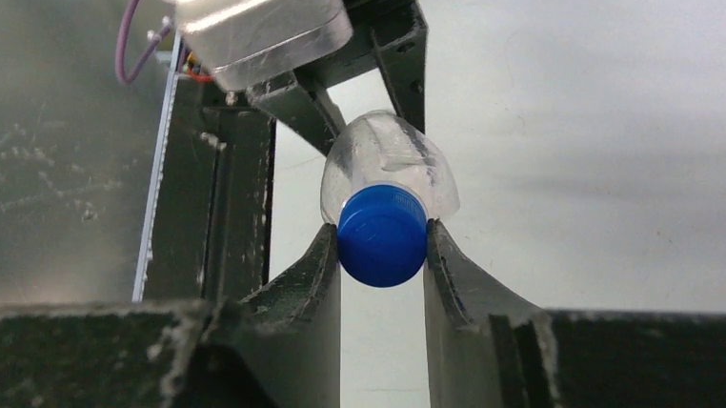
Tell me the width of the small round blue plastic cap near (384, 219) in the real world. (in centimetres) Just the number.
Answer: 2.6
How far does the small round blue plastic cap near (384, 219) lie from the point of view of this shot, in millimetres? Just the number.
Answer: 123
